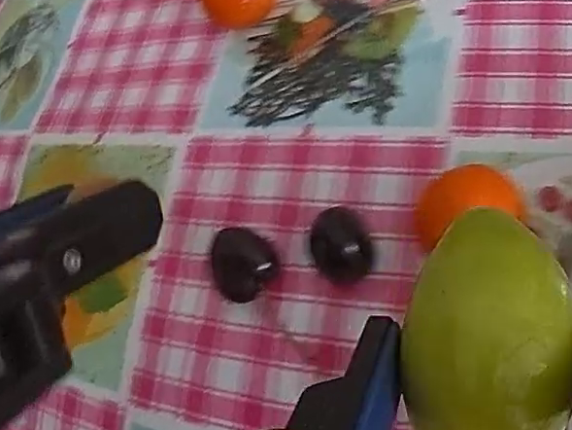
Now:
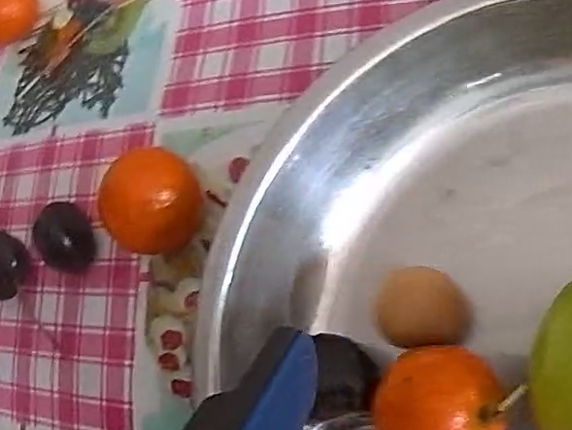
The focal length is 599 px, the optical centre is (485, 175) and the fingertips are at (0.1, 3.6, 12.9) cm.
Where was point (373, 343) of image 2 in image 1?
out of view
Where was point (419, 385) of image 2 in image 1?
out of view
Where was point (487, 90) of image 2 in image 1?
out of view
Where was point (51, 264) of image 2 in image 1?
[321, 271]
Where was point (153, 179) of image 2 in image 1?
[489, 199]
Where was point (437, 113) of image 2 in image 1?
out of view
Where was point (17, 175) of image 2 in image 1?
[255, 170]
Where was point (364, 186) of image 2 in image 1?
out of view
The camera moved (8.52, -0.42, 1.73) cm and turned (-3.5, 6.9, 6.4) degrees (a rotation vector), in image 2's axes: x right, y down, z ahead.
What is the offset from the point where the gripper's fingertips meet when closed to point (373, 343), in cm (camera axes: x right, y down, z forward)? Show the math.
Same point in image 1: out of view, so can't triangulate
Depth ≈ 17.6 cm
Right of the camera ≈ -3.4 cm
Down from the camera ≈ 5.2 cm
From the fingertips = (right, down, depth) − fingertips = (-3.4, 5.2, 17.6) − (0.1, 3.6, 12.9) = (-3.5, 1.6, 4.7) cm
Between the fingers? no
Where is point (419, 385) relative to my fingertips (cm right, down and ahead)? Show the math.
Same point in image 1: out of view, so can't triangulate
Depth ≈ 14.3 cm
Right of the camera ≈ -1.7 cm
Down from the camera ≈ 5.3 cm
From the fingertips = (right, down, depth) − fingertips = (-1.7, 5.3, 14.3) − (0.1, 3.6, 12.9) = (-1.8, 1.7, 1.4) cm
Between the fingers? no
